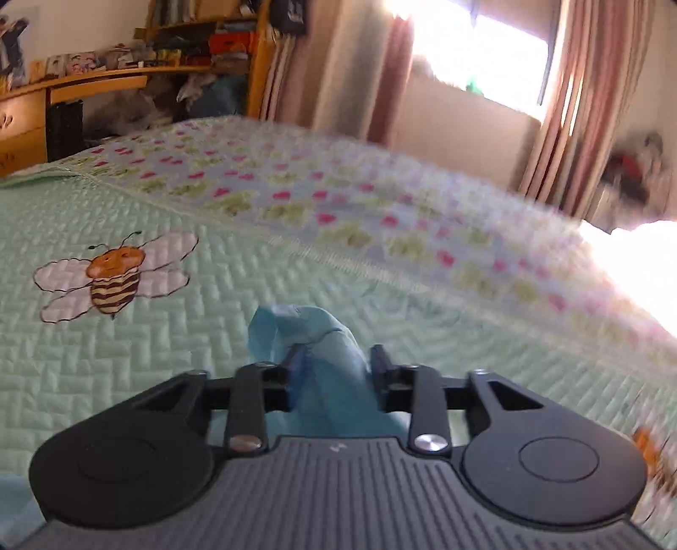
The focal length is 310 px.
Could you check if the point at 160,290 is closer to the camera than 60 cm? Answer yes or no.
Yes.

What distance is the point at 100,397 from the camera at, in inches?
Approx. 6.2 in.

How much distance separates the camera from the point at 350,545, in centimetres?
Approx. 3.2 cm.

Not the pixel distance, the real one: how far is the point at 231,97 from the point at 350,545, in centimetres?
Approx. 192.1 cm.

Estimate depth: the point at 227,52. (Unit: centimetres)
Approx. 139.2 cm.

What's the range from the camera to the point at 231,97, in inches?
Approx. 59.5 in.

